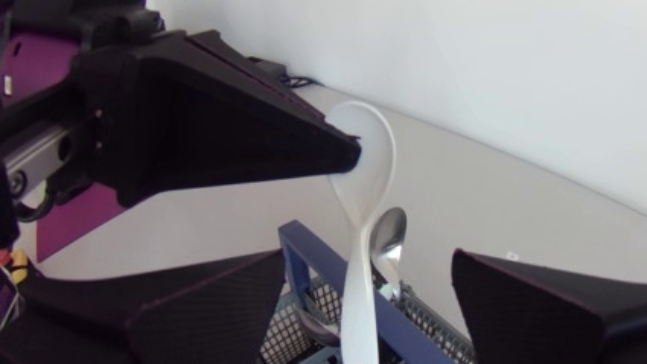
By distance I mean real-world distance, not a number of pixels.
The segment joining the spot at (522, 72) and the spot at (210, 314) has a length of 68.2 centimetres.
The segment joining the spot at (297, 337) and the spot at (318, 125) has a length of 26.5 centimetres.
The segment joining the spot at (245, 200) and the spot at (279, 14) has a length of 74.8 centimetres.
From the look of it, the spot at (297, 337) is 31.2 centimetres from the camera.
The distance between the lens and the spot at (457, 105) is 72.1 centimetres.
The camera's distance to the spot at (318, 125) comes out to 10.9 centimetres.
